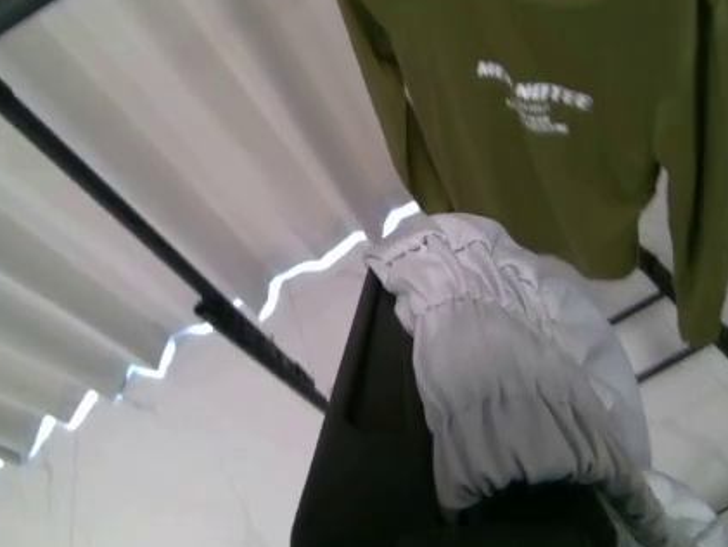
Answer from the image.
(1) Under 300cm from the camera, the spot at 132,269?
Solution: Yes.
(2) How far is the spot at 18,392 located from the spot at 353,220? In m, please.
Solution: Measured point to point, the spot at 18,392 and the spot at 353,220 are 1.093m apart.
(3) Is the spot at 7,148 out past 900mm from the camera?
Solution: Yes.
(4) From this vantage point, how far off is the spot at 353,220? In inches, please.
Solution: From where the picture was taken, the spot at 353,220 is about 64.6in away.
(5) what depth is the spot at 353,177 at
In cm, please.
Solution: From the viewpoint of this photo, the spot at 353,177 is 153.7cm away.
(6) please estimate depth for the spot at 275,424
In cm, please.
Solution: The estimated depth of the spot at 275,424 from the camera is 145.4cm.
